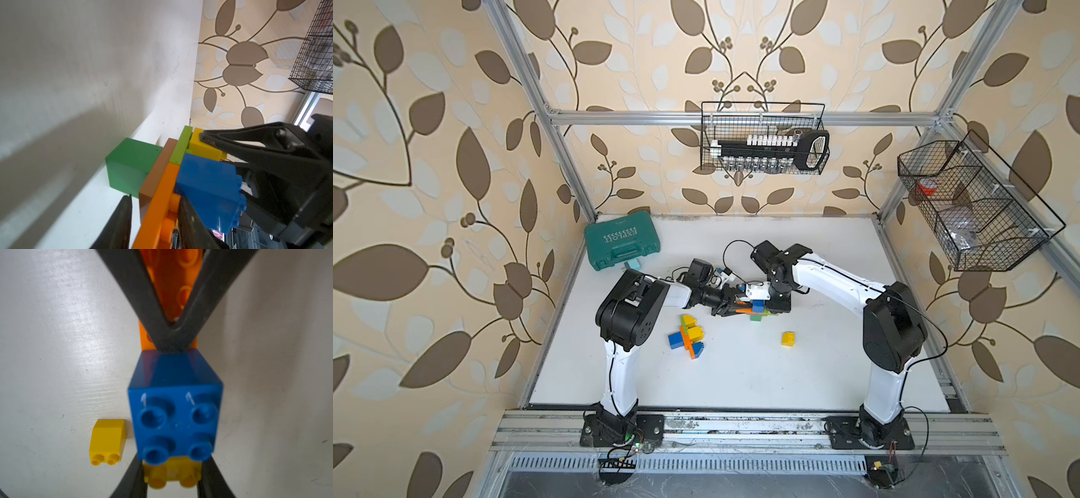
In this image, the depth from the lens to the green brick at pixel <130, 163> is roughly 11 cm.
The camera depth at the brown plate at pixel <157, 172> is 10 cm.
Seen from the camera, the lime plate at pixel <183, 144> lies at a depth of 13 cm.
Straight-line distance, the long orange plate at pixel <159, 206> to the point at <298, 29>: 66 cm.
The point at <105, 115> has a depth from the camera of 10 cm.
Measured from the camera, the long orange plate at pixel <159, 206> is 8 cm away.
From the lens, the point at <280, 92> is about 57 cm away.
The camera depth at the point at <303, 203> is 13 cm.
